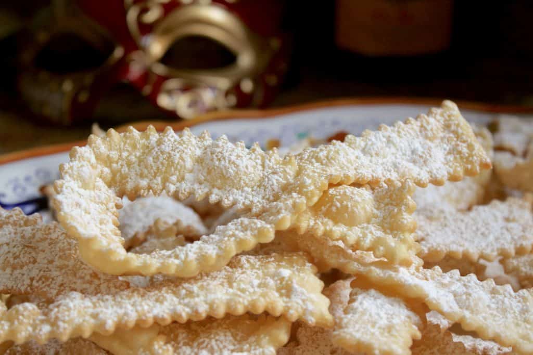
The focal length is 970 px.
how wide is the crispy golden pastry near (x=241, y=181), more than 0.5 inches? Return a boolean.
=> true
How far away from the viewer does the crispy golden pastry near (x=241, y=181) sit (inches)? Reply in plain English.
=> The crispy golden pastry near (x=241, y=181) appears at a camera distance of 10.7 inches.
